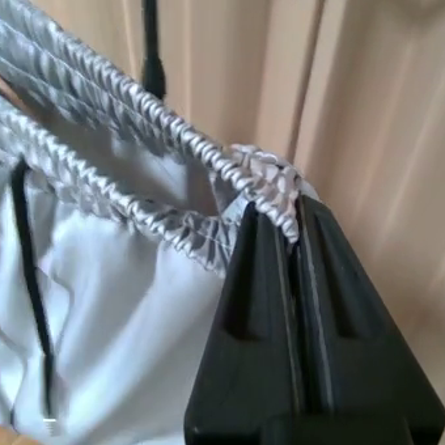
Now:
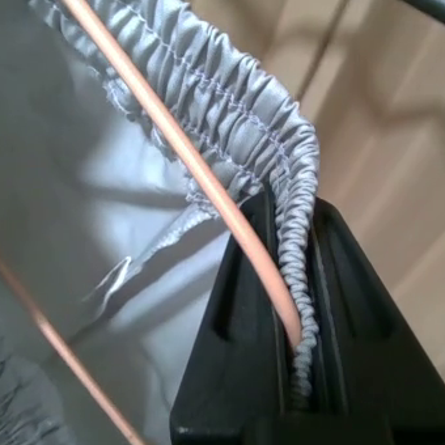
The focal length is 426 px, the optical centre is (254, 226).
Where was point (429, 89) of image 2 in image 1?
out of view
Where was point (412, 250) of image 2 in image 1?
out of view
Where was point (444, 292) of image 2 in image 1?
out of view
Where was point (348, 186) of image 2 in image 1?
[396, 105]
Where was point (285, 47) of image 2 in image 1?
out of view
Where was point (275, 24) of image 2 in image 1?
out of view
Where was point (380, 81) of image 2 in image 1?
out of view
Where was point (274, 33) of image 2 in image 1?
out of view
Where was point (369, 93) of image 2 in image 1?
out of view
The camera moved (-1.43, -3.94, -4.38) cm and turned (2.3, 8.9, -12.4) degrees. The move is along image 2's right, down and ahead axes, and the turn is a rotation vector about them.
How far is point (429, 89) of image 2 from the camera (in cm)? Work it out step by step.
Same point in image 1: out of view, so can't triangulate
Depth by eye ≈ 46.7 cm
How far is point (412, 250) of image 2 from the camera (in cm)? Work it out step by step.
Same point in image 1: out of view, so can't triangulate
Depth by eye ≈ 57.0 cm
